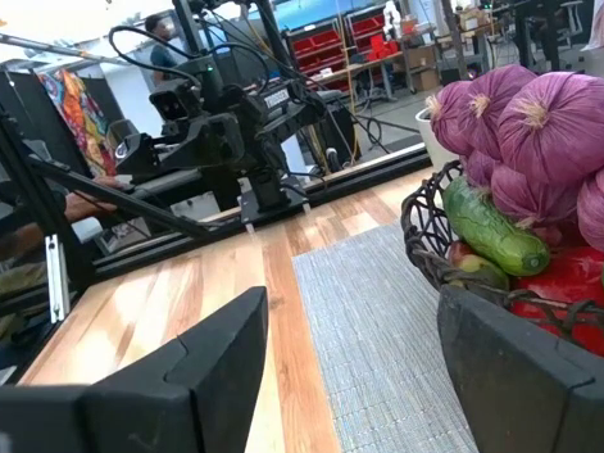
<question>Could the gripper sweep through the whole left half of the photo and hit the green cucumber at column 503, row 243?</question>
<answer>no</answer>
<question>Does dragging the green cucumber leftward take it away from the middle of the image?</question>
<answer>no</answer>
